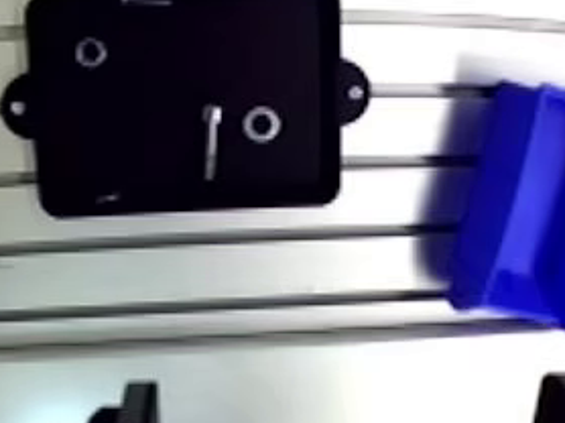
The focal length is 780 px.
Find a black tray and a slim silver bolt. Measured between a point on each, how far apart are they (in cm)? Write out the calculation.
Black tray: at (177, 39), depth ≈ 48.1 cm
Slim silver bolt: at (210, 139), depth ≈ 50.1 cm
Offset in the image plane ≈ 6.6 cm
Depth offset = 50.1 − 48.1 = 2.0 cm
Distance = √(offset in the image plane² + depth offset²) = √(6.6² + 2.0²) = 6.9 cm
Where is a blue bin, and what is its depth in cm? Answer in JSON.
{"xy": [553, 204], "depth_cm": 53.9}
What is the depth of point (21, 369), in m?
0.556
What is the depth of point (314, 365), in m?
0.569
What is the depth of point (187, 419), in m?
0.580
